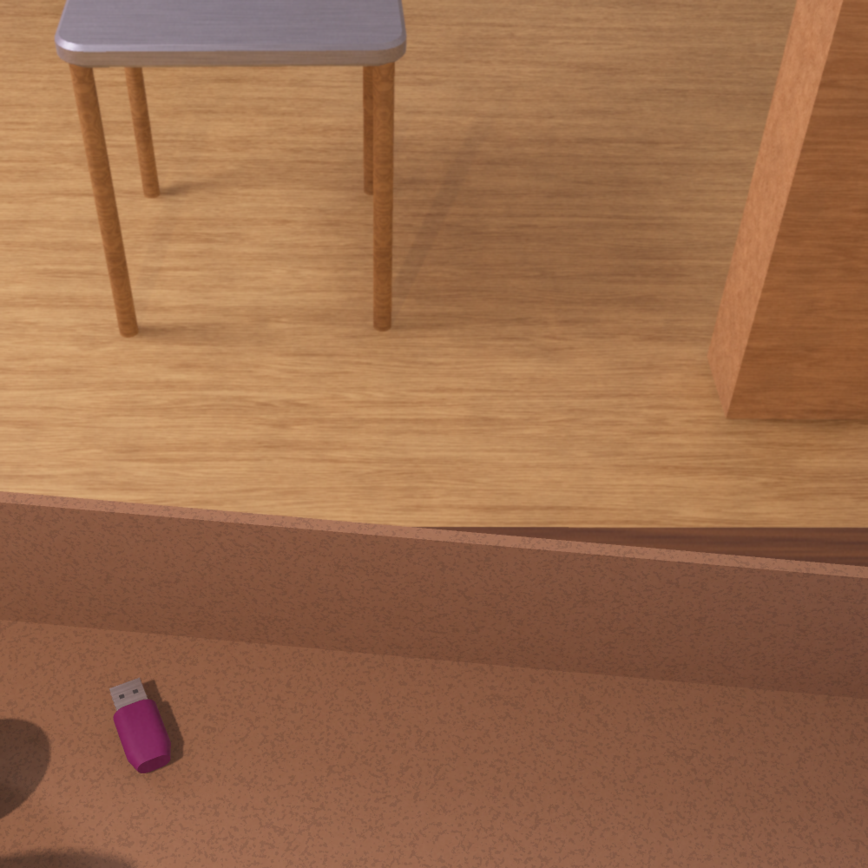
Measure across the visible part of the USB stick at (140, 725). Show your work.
True span: about 1.6 cm
Edges: (118, 734), (160, 718)
Span in pixels = sqrt((160 - 118)^2 + (734 - 718)^2) = 45 px
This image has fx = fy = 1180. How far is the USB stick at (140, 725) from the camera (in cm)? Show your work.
Depth = focal length * true span / span in pixels = 1180 * 1.6 / 45 = 42.0 cm
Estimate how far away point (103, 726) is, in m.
0.448
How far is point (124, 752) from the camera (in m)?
0.440
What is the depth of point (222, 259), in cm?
191.6
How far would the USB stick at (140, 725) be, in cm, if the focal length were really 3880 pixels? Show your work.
Depth = focal length * true span / span in pixels = 3880 * 1.6 / 45 = 138.0 cm
